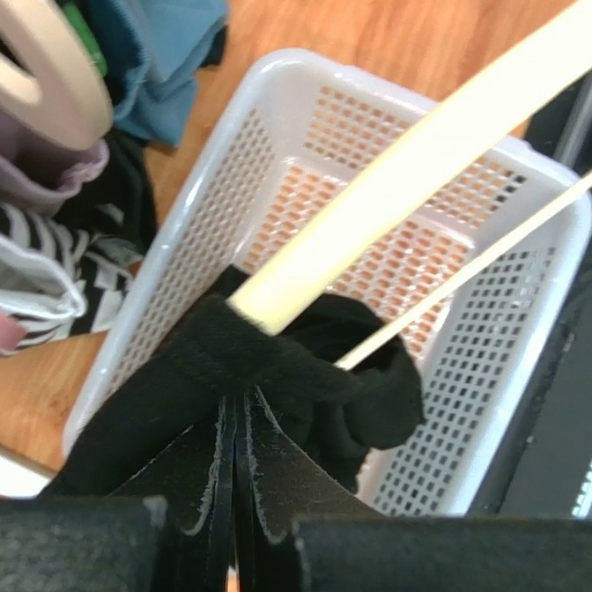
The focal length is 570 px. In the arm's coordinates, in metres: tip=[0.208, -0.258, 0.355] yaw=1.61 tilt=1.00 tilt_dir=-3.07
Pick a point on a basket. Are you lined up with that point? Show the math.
Basket: at (314, 115)
Spot straight below the gripper: (260, 393)
Gap right in the image ≈ 0.044 m
Gap up in the image ≈ 0.217 m
Image right, in the arm's axes = (cos(yaw), sin(yaw)) = (cos(1.61), sin(1.61)) = (-0.039, 0.999)
Image up, in the arm's axes = (-sin(yaw), cos(yaw)) = (-0.999, -0.039)
Move = gap right × image right + gap up × image up = 0.044 × (-0.039, 0.999) + 0.217 × (-0.999, -0.039) = (-0.218, 0.035) m
Target = tip + move = (0.208, -0.258) + (-0.218, 0.035) = (-0.010, -0.223) m
Length of the move = √((-0.218)² + 0.035²) = 0.221 m
Lined up (within 0.02 m)? 0.221 ≥ 0.02, so no
